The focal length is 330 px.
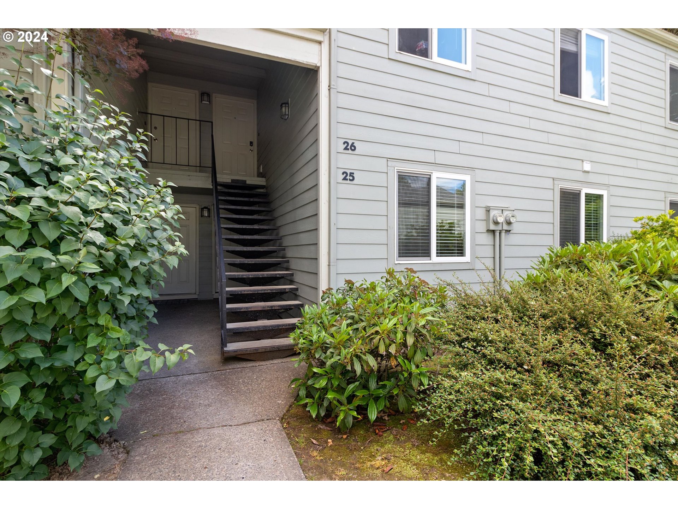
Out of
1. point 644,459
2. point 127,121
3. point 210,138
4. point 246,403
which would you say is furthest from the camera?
point 210,138

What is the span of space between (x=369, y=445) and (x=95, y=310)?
68.0 inches

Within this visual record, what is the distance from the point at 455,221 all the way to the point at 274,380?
2989 mm

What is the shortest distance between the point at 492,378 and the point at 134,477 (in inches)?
79.1

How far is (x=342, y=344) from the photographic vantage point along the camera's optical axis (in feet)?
7.34

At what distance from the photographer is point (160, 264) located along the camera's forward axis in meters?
2.14

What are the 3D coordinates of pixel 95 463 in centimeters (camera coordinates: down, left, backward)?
(116, 136, -183)

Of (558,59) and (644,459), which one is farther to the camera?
(558,59)

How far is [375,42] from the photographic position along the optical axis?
3879 millimetres

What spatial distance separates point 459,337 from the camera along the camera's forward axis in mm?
2295

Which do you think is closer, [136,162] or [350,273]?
[136,162]

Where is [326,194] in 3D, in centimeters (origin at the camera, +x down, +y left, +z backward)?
(-66, 14, -367)

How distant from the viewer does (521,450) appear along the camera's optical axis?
1.67 m

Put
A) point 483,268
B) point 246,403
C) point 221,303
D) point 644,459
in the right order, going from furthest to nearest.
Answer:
1. point 483,268
2. point 221,303
3. point 246,403
4. point 644,459

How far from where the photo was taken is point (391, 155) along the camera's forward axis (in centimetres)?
398

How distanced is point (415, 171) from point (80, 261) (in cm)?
353

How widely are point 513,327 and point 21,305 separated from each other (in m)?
2.60

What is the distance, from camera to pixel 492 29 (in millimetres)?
4500

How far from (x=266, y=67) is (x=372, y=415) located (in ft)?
21.1

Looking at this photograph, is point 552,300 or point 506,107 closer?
point 552,300

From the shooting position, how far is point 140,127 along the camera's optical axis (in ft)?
21.7

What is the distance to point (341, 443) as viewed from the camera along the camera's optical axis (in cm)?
206

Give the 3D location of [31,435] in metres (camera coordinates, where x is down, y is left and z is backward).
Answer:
(0.86, 1.46, -1.56)
